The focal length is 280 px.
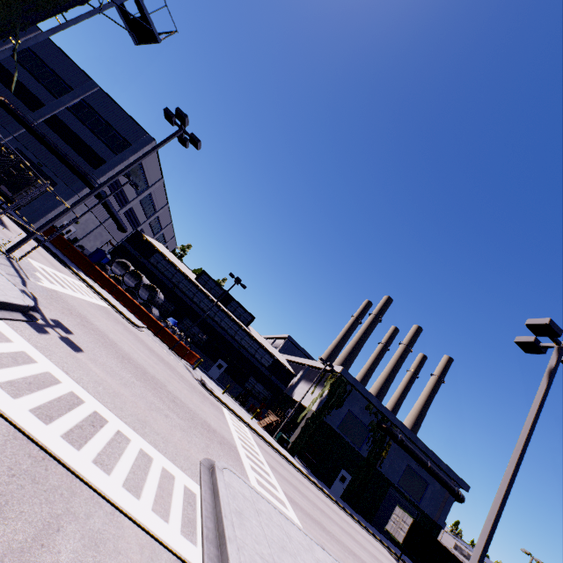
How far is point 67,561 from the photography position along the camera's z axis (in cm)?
321

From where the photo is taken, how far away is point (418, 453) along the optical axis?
32375 millimetres

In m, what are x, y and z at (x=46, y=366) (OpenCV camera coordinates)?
(-5.57, 2.01, 6.66)

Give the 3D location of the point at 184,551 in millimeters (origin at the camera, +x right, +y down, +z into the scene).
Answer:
(-1679, 4658, 4863)

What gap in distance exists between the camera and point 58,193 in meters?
27.8

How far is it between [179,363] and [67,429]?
21.7 m

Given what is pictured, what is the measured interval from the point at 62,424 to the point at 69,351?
4.01 metres

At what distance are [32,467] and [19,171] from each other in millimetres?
21181

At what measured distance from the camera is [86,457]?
4.98 m

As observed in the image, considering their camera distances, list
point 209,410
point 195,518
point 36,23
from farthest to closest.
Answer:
point 209,410
point 36,23
point 195,518

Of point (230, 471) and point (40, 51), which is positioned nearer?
point (230, 471)

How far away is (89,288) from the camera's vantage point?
22.8 meters

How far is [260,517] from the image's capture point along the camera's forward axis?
8031 mm

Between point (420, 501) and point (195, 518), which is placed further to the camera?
point (420, 501)

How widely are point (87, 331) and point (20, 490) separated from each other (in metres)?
9.73

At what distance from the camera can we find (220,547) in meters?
5.57

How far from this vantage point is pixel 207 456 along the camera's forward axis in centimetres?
998

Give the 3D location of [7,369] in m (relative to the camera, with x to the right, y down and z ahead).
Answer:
(-5.26, 1.70, 5.40)

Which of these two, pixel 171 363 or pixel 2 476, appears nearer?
pixel 2 476

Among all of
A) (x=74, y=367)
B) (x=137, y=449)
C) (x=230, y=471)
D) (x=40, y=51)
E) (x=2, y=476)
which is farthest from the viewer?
(x=40, y=51)

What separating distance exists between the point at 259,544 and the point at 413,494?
36.5 m

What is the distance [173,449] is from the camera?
323 inches

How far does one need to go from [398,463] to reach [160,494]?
36.2 metres
